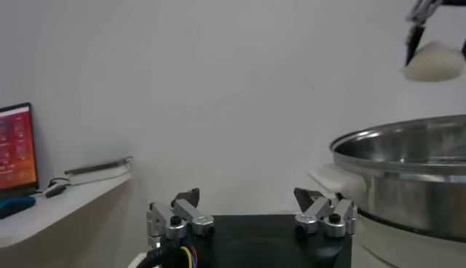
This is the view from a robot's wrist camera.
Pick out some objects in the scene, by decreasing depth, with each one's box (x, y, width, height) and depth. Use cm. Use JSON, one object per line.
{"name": "flat grey device", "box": [64, 157, 69, 18], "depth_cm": 61.8}
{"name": "stainless steel pot", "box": [330, 115, 136, 127], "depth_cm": 23.1}

